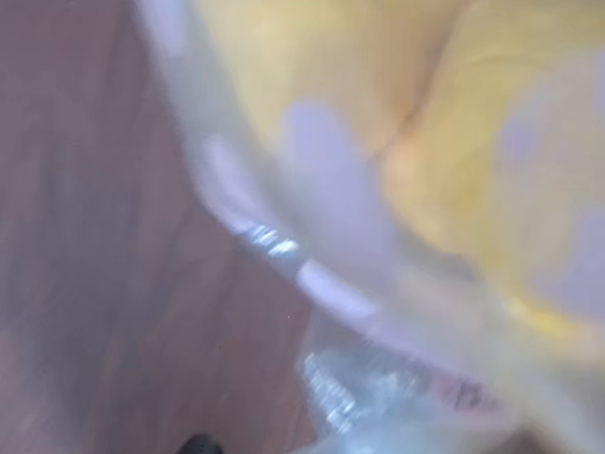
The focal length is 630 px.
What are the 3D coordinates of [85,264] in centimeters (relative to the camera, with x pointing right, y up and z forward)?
(-8.5, -1.1, 27.9)

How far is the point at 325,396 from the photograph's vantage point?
0.692 ft

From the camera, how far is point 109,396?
276 mm

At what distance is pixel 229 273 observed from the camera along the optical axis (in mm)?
231

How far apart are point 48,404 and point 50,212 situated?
75 mm

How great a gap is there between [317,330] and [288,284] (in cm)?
1.7

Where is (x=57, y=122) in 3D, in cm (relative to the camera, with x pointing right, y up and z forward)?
(-10.1, 4.3, 28.4)

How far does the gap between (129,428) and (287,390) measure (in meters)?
0.080

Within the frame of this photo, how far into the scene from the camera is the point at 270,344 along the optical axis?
223 mm

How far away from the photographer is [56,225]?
289 mm

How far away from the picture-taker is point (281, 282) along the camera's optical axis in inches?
8.57

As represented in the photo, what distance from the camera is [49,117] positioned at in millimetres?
287

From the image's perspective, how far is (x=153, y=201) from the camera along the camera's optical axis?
0.252 metres

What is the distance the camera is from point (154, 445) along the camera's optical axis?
26.3 centimetres

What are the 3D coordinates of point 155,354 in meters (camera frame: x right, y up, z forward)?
(-0.052, -0.042, 0.258)
